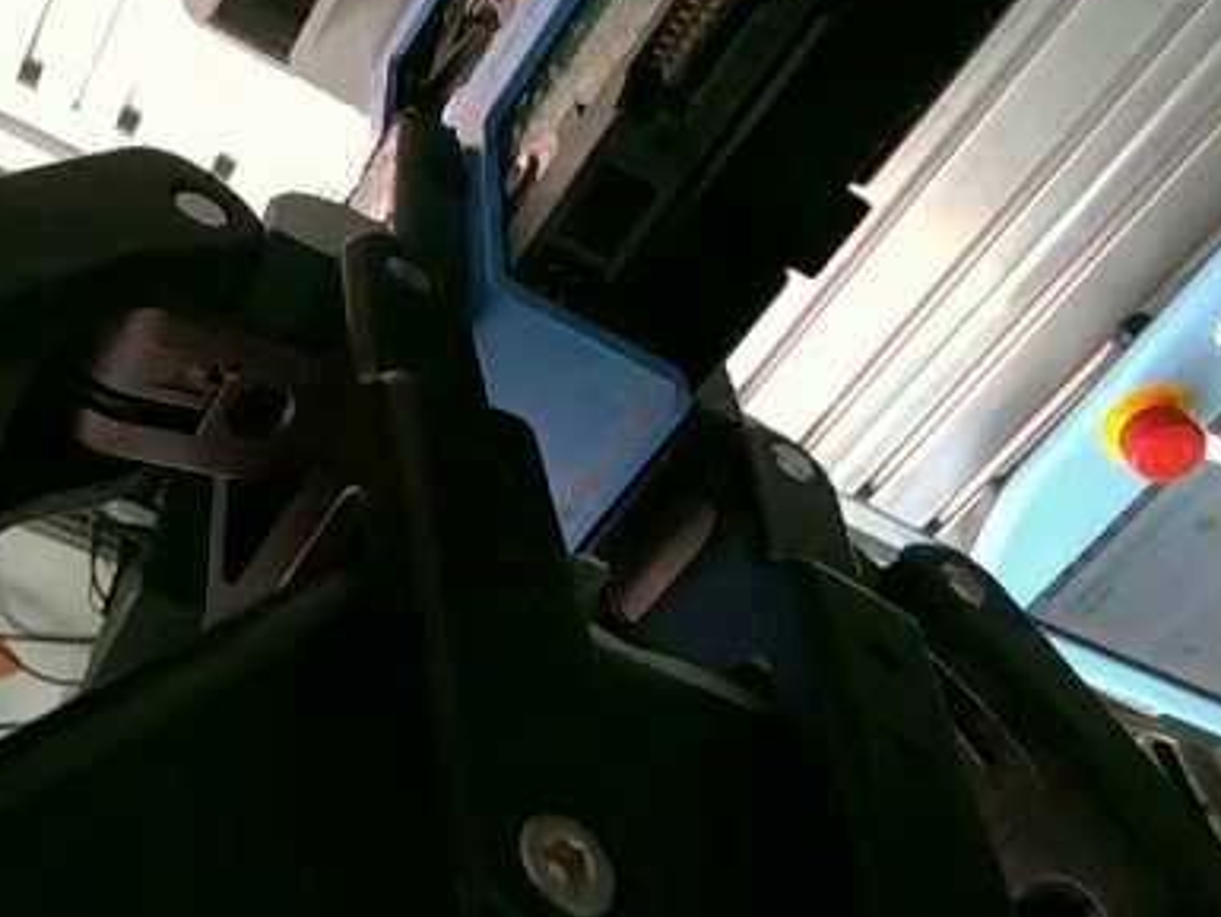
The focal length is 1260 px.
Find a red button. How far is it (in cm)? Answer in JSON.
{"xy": [1162, 439], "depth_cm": 47.4}
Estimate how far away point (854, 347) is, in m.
0.523
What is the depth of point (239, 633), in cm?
8.1
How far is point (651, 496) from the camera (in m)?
0.137
